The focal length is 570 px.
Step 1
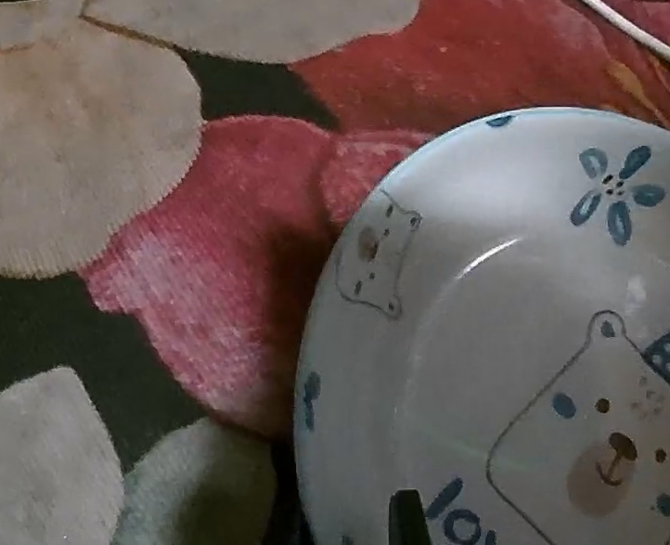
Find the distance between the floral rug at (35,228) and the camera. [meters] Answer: 0.178
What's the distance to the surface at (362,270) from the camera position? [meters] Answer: 0.129
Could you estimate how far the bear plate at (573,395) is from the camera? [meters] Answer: 0.144
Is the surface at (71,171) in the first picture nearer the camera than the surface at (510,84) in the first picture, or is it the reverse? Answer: surface at (71,171) in the first picture
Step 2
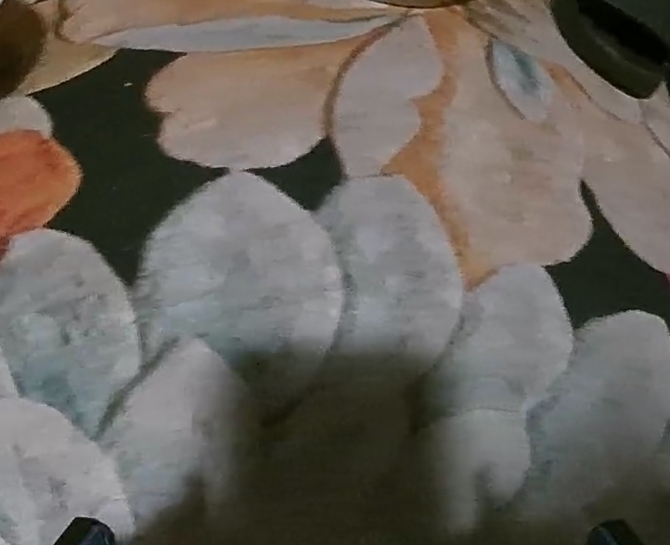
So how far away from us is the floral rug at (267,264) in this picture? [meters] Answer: 0.234
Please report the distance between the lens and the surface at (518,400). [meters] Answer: 0.233
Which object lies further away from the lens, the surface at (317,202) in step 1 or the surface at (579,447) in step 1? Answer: surface at (317,202) in step 1
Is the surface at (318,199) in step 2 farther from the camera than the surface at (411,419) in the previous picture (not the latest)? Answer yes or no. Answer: yes
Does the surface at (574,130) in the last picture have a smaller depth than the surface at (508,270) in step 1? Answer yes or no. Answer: no
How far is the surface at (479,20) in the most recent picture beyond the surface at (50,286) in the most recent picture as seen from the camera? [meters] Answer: 0.145
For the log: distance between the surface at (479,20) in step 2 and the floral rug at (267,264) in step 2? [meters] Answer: 0.239
